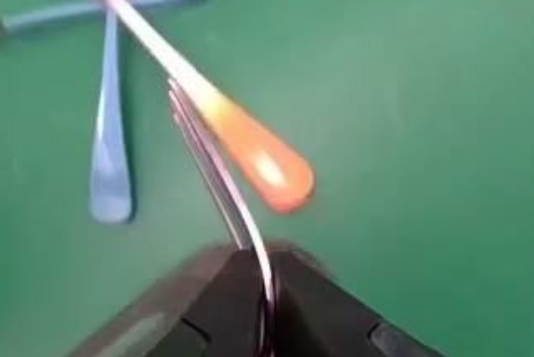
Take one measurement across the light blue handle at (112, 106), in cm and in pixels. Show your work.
Actual size ≈ 9.0 cm
Edges: (112, 12), (112, 222)
Size in the image = 222 − 12 = 210 px
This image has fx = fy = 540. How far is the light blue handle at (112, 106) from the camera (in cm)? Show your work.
Depth = focal length × actual size / size in the image = 540 × 9.0 / 210 = 23.1 cm
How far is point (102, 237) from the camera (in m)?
0.218
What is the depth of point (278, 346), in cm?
9.2
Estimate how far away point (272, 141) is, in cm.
21.4
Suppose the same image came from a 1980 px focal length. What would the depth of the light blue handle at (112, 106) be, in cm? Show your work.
Depth = focal length × actual size / size in the image = 1980 × 9.0 / 210 = 84.9 cm
